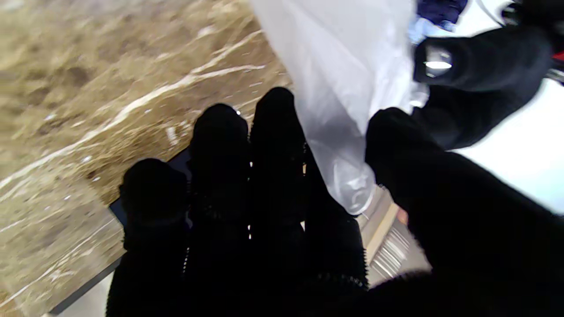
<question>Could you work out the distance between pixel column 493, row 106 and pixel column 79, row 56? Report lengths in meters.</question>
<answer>~0.23 m.</answer>
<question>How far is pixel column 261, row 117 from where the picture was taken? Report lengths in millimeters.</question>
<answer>~96 mm.</answer>
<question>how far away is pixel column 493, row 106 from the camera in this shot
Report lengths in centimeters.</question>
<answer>~14 cm.</answer>
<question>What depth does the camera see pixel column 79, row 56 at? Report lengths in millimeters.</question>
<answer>~114 mm.</answer>
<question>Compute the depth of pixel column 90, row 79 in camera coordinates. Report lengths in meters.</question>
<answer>~0.13 m.</answer>
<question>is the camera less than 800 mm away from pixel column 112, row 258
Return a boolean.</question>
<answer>True</answer>
